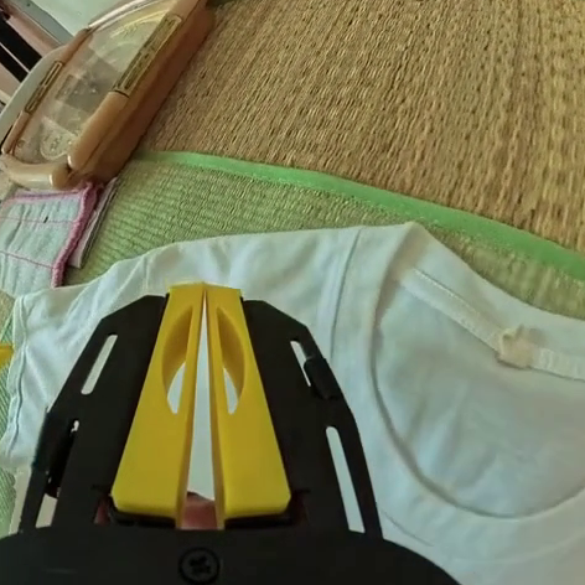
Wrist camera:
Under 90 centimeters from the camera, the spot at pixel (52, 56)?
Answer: Yes.
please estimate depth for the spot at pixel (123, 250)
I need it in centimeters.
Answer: 31.8 centimeters.
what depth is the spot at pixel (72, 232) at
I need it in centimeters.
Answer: 34.2 centimeters.
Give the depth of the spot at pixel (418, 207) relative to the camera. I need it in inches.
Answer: 8.4 inches.
